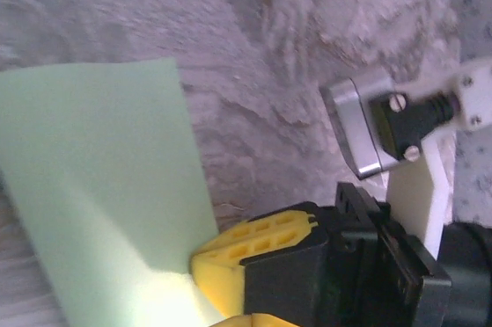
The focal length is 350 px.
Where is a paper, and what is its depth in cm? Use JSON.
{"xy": [91, 142], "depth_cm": 13.8}
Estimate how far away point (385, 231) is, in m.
0.155
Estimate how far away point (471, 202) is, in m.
0.581
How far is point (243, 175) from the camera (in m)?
0.200
